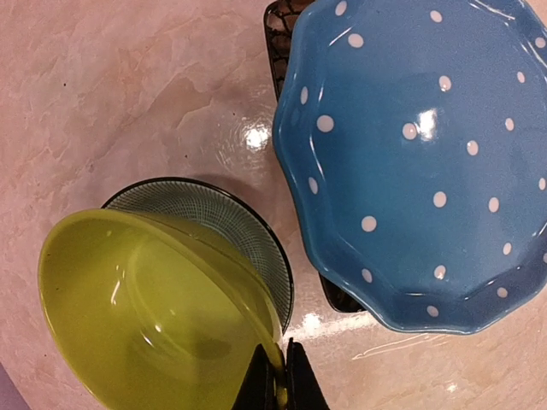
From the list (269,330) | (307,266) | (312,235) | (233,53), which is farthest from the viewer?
(307,266)

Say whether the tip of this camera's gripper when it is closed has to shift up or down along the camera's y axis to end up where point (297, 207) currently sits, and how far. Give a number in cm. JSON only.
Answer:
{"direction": "up", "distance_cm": 5.0}

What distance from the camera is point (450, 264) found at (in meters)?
0.13

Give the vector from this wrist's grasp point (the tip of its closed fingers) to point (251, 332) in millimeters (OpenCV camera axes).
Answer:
(-12, 7, 36)

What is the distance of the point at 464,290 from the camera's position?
0.14 meters

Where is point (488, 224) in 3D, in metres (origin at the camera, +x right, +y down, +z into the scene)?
(0.113, 0.010, 0.132)

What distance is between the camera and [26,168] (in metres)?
0.19

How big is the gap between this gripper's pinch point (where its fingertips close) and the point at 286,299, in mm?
43

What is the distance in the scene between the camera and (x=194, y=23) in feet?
0.55

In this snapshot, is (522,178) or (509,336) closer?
(522,178)

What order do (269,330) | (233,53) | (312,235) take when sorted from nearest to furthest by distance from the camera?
(269,330), (312,235), (233,53)

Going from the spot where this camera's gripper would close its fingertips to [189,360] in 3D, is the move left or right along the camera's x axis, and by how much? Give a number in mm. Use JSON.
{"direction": "left", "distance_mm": 46}

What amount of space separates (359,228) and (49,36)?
26.4cm

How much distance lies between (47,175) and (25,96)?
0.07 m

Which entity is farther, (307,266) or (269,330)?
(307,266)

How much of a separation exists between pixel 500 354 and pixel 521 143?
217 millimetres

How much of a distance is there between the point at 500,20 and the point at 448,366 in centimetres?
26.9

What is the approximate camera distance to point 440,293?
13.5 cm

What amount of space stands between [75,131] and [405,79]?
213 mm

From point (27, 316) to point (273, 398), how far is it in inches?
11.30

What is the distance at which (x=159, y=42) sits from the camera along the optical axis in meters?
0.17

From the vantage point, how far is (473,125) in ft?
0.41

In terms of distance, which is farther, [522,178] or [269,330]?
[522,178]

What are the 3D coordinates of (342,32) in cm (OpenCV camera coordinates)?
(3.0, -7.7, 11.7)

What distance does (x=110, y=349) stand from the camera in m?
0.12

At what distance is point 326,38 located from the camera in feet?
0.38

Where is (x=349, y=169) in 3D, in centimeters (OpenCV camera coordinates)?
(3.2, -1.6, 12.7)
